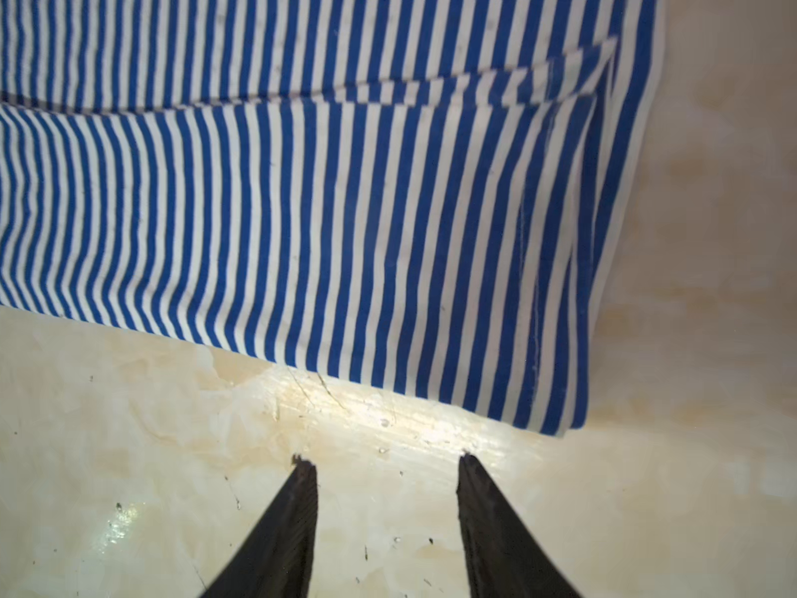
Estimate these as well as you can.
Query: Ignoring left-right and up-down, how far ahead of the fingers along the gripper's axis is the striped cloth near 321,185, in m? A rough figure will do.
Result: 0.08
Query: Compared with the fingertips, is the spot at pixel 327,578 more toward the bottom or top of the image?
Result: Bottom
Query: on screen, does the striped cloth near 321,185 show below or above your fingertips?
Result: Above
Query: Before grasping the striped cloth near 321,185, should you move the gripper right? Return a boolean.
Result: False
